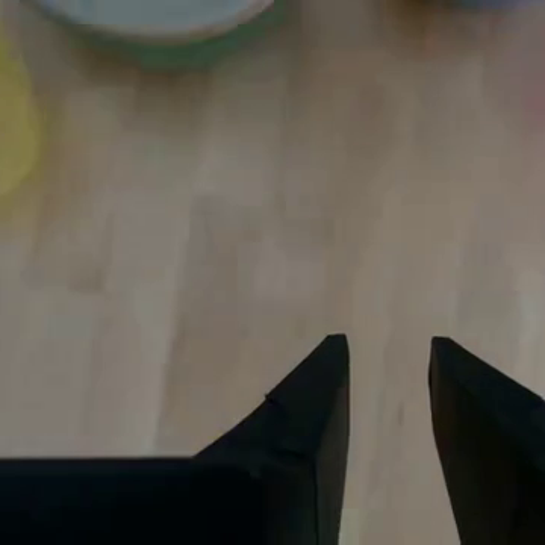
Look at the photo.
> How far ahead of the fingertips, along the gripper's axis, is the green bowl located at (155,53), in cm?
17.6 cm.
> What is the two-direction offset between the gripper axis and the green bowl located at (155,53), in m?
0.104 m to the left and 0.073 m up.
